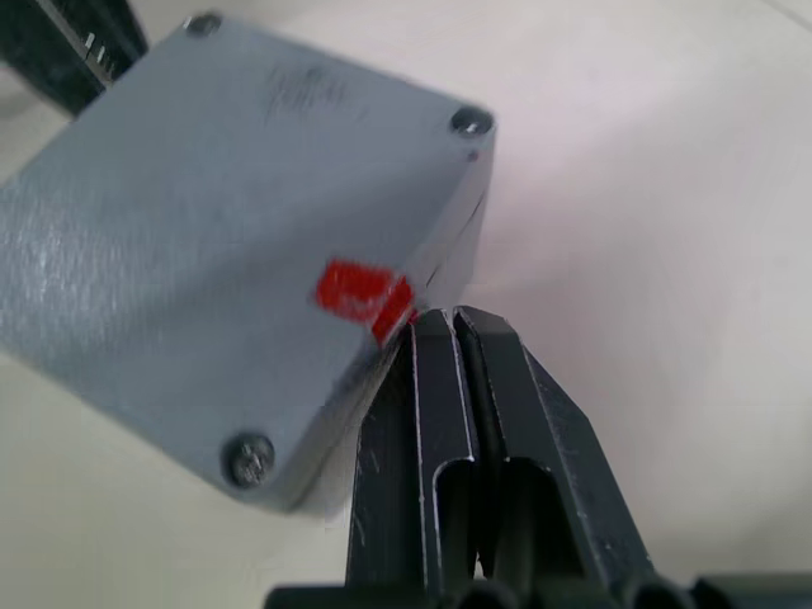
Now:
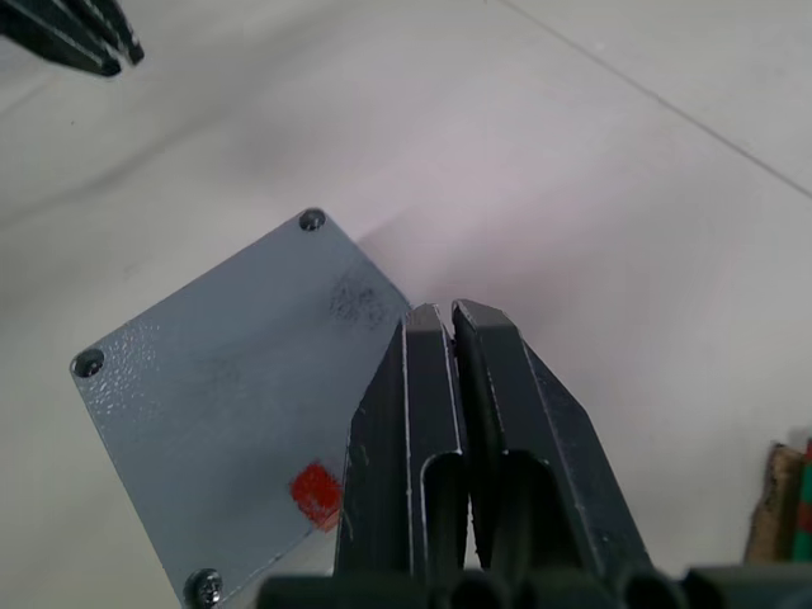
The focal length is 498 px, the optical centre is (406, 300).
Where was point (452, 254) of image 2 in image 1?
hidden
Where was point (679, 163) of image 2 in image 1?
[775, 45]
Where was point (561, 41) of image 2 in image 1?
out of view
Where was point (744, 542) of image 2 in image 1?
out of view
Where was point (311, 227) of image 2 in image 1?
moved
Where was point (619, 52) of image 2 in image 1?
out of view
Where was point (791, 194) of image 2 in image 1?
out of view
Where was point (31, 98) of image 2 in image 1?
out of view
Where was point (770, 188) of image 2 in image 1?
out of view
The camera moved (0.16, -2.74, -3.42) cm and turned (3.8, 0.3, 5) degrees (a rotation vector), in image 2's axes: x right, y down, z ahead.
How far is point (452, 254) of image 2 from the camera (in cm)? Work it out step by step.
In image 1: hidden, so can't triangulate
Depth by eye ≈ 19.1 cm
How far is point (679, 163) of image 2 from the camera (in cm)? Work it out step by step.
In image 1: (775, 45)
Lens distortion: small
With the camera's turn undone = (775, 45) rotated by (-3.8, -0.3, -5) degrees = (738, 57)
Parallax in y = 57 - 163 = -106 px
Pixels from centre = 57 - 300 = -243 px
Depth = (focal length * move down - pixels from centre * move ahead) / parallax = (498 * (-2.74) - (-243) * (-3.42)) / (-106) = (-1364.52 - 831.06) / (-106) = -2195.58 / (-106) = 20.7 cm
